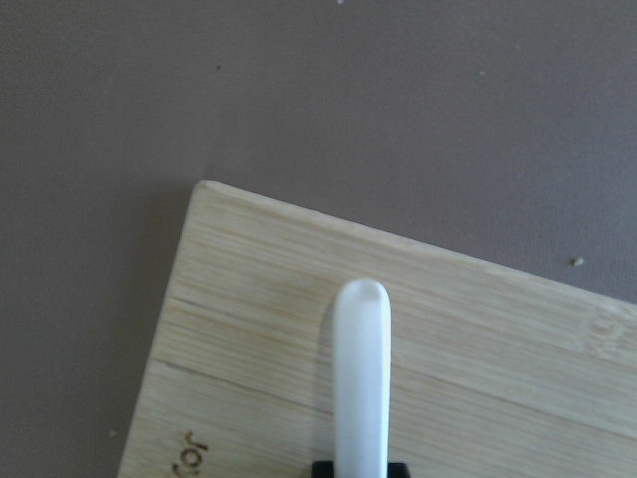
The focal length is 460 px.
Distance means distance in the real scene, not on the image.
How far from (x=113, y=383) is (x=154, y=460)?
0.036 metres

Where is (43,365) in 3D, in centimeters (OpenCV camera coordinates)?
(-10.9, 5.1, 18.1)

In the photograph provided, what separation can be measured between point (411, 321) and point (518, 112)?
0.083m

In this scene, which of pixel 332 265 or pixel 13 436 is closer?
pixel 332 265

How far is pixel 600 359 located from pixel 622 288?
0.102 feet

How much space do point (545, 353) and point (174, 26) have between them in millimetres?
172

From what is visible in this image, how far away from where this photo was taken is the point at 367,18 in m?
0.163

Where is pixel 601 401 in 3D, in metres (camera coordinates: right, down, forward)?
(0.093, 0.054, 0.151)

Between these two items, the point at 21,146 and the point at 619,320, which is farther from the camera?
the point at 21,146

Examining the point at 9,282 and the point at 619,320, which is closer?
the point at 619,320

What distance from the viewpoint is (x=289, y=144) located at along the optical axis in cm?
16.8

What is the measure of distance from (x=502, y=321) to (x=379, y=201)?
0.058 metres

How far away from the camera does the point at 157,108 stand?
170 mm

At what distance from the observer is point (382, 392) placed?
0.142 m

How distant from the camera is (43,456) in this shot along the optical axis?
0.185 metres

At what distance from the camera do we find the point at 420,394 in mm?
154

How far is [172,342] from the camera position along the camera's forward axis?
6.24 inches

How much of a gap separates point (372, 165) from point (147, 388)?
112 mm

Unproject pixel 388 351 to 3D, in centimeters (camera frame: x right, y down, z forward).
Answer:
(2.2, 3.6, 14.5)

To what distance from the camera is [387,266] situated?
15.3cm

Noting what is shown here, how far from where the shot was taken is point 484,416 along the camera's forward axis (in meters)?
0.154
